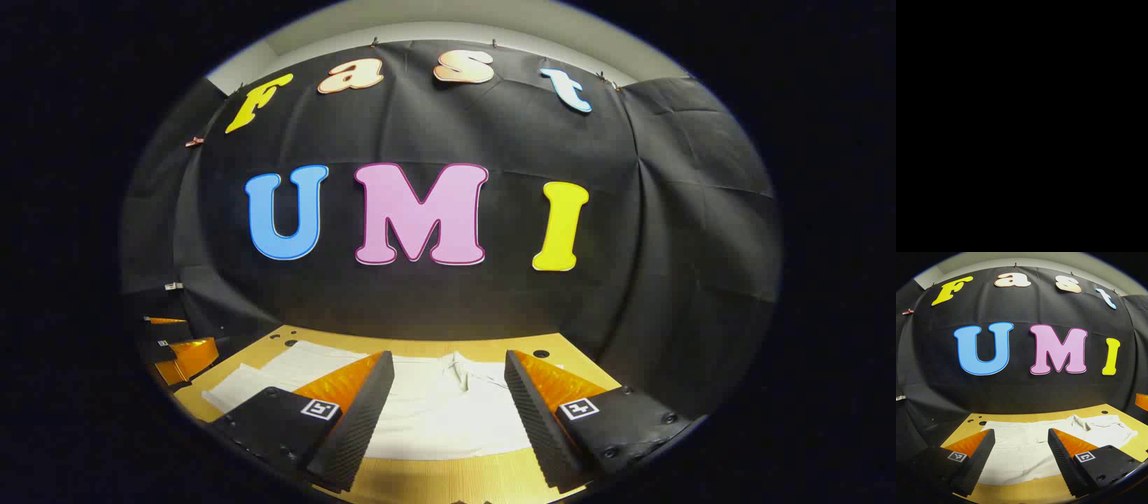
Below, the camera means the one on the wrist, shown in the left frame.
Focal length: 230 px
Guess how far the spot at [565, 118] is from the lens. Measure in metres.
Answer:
Approximately 0.551 metres.
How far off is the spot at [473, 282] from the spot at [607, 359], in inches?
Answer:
That's roughly 32.6 inches.
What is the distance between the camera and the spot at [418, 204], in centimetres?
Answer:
56.6 centimetres from the camera.
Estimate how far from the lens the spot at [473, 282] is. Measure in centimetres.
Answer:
I'd estimate 65.3 centimetres.
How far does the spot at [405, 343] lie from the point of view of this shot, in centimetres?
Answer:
That's 68.2 centimetres.
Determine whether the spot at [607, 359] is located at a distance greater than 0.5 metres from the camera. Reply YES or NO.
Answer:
YES.
